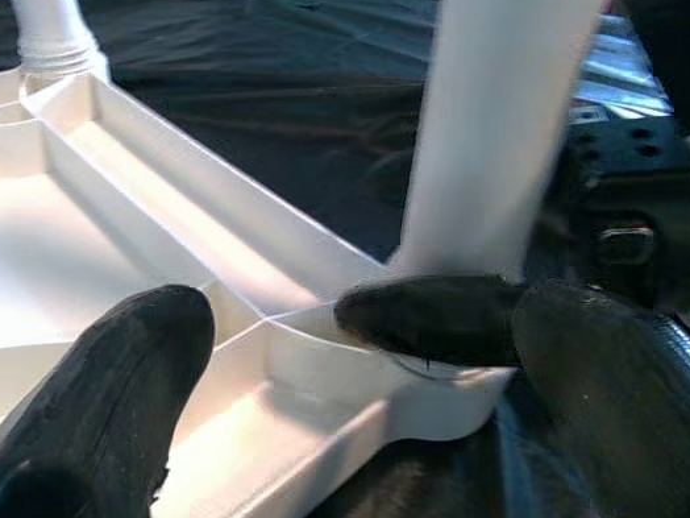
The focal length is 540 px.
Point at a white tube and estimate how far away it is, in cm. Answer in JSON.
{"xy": [519, 9], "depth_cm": 11.6}
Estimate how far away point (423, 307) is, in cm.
15.7
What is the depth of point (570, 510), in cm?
17.6
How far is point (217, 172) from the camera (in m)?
0.26
